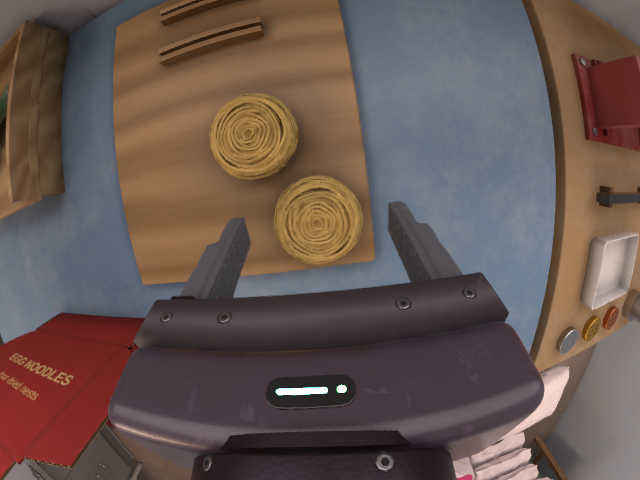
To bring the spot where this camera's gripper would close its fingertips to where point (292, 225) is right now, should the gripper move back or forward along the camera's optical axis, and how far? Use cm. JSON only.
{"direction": "forward", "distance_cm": 2.7}

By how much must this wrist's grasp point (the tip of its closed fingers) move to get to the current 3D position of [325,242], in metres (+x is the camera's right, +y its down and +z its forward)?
(0.006, 0.012, 0.029)

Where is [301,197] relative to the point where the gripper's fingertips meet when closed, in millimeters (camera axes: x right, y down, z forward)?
(-11, -19, 23)

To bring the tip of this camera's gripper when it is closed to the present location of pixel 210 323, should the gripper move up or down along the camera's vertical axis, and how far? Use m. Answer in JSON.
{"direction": "down", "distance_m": 0.034}

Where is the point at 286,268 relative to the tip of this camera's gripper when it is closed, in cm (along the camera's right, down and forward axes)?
(-2.8, 3.5, 7.1)

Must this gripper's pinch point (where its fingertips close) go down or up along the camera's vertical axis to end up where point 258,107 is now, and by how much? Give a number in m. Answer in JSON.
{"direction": "up", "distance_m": 0.083}

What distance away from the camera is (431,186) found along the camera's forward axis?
0.226 m

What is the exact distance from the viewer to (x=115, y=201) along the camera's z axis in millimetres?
231

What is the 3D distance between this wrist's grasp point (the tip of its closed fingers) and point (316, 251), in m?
0.037

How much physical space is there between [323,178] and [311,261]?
0.062m

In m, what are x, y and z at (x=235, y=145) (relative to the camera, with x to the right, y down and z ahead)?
(-0.059, -0.066, 0.176)

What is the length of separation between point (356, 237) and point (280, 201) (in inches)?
2.41

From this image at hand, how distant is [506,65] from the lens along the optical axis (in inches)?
7.56

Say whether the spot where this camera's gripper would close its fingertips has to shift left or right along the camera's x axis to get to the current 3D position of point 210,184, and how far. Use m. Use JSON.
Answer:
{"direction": "left", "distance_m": 0.093}

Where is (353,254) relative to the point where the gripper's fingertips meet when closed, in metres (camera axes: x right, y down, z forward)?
(0.031, 0.023, 0.068)

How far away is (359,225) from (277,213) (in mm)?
60

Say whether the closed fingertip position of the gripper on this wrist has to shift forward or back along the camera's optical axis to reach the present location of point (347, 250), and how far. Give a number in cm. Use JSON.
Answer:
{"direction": "forward", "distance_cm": 3.4}

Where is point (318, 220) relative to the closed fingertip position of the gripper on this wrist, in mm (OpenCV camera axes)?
(1, -4, 27)

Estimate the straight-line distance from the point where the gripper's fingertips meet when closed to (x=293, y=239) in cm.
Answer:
3.5

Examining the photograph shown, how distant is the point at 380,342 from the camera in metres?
0.062
